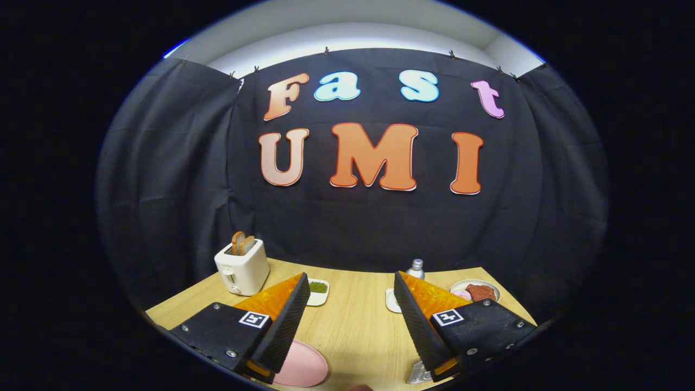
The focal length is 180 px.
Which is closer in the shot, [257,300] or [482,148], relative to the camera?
[257,300]

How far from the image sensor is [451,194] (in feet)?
2.260

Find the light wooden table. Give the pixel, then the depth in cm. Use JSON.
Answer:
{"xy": [353, 320], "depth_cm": 40.9}

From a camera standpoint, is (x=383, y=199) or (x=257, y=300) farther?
(x=383, y=199)

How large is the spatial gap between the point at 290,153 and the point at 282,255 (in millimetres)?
668

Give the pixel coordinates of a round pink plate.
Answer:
(304,366)

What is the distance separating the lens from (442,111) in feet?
2.017

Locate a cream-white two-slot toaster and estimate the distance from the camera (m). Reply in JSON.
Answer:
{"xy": [242, 267], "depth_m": 0.429}

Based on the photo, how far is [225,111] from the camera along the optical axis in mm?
754

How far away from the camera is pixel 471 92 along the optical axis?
1.785 feet

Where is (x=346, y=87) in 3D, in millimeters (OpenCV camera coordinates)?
(-26, -636, 683)

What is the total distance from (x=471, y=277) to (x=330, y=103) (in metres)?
1.095

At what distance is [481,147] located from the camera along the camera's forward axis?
1.995ft

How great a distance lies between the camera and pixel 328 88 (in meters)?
0.702

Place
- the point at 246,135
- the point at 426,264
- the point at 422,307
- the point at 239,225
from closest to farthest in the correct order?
the point at 422,307 < the point at 426,264 < the point at 246,135 < the point at 239,225

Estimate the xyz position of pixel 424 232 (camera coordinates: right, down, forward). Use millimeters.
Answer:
(328, 152, 748)

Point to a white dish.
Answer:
[391, 300]

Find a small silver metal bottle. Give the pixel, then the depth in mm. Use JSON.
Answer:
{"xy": [417, 268], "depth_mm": 433}

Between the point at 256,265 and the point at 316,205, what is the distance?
1.408 ft

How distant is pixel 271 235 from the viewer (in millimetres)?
949

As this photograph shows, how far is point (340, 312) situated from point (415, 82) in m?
1.096

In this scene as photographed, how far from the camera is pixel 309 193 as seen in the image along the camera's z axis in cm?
83.1
